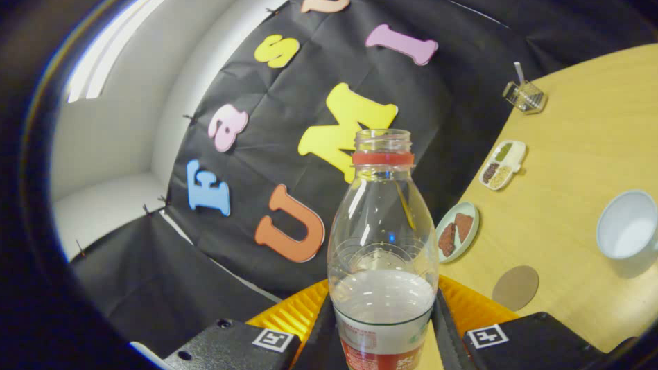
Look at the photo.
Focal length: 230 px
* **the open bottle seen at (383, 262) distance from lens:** 3.5 in
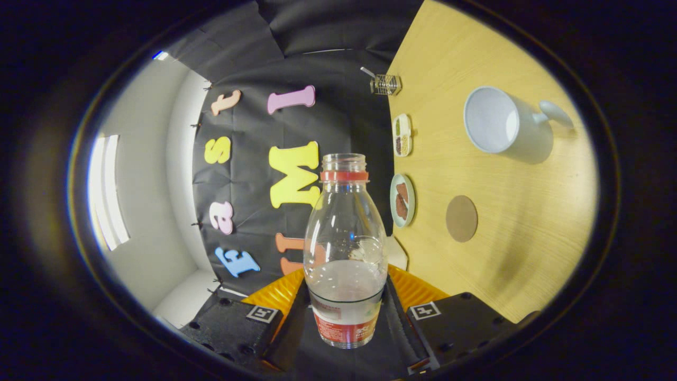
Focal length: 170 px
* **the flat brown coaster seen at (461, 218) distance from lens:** 11.0 in
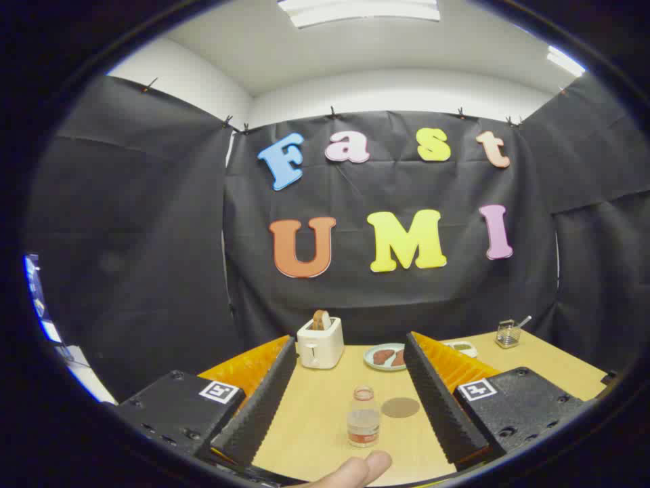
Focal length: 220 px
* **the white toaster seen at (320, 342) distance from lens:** 25.5 in
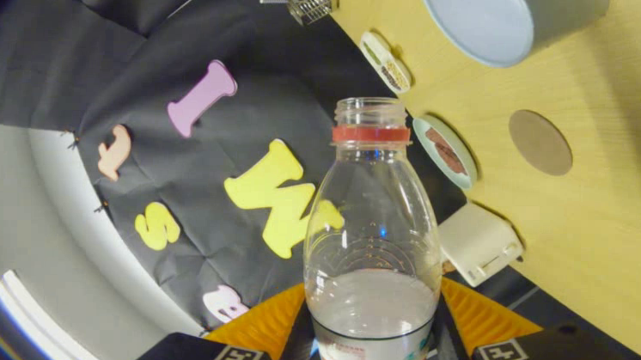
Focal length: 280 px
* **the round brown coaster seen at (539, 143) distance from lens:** 10.0 in
